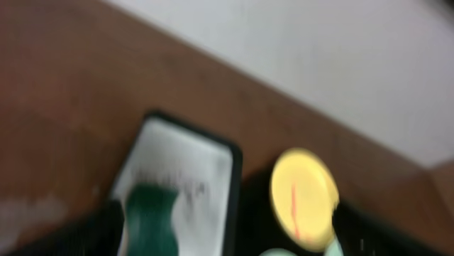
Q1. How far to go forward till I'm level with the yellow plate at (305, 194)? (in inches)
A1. The forward offset of the yellow plate at (305, 194) from the gripper's fingertips along the gripper's pointing direction is 12.1 in.

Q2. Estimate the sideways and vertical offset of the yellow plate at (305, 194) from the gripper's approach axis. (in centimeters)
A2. The alignment correction needed for the yellow plate at (305, 194) in the tool frame is 16.5 cm right and 26.9 cm down.

